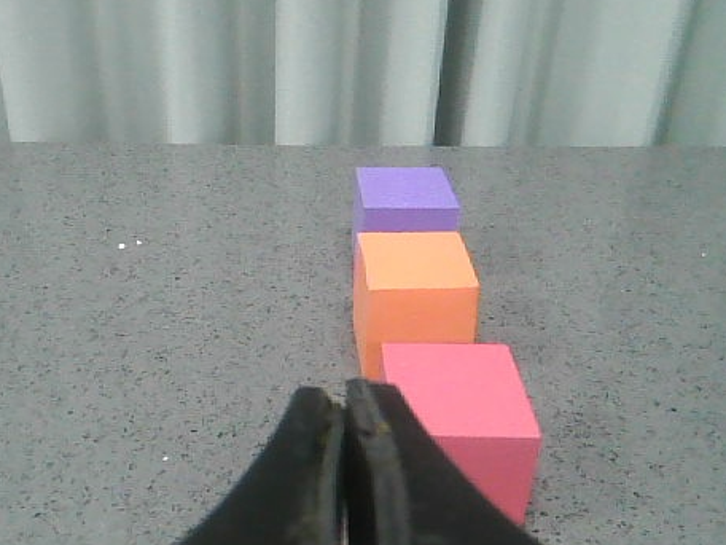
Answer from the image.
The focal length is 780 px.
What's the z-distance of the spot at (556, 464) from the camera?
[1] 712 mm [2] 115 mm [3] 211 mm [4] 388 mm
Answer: [4]
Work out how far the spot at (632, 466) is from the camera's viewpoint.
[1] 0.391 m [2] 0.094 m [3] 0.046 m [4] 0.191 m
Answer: [1]
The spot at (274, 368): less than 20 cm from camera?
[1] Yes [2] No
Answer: [2]
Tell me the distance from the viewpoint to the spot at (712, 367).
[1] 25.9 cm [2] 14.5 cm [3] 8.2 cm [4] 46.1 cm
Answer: [4]
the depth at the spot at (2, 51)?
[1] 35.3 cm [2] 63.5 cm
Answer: [2]
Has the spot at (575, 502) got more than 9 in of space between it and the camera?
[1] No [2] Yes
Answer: [2]
